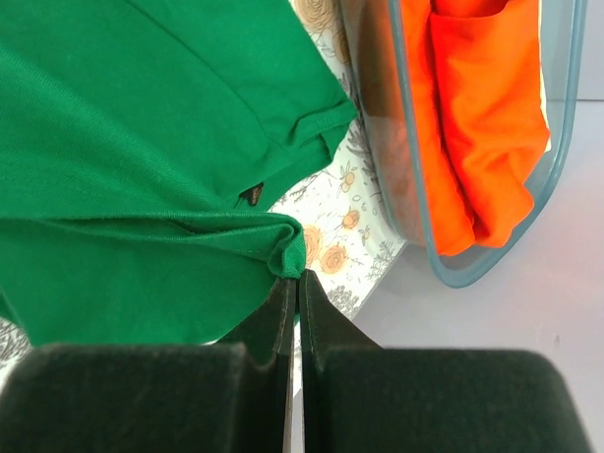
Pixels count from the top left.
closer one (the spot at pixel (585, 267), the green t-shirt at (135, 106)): the green t-shirt at (135, 106)
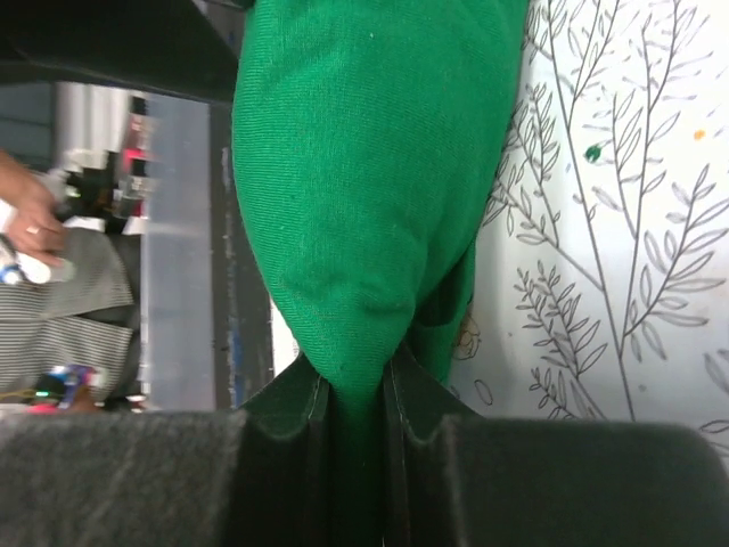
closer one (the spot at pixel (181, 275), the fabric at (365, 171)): the fabric at (365, 171)
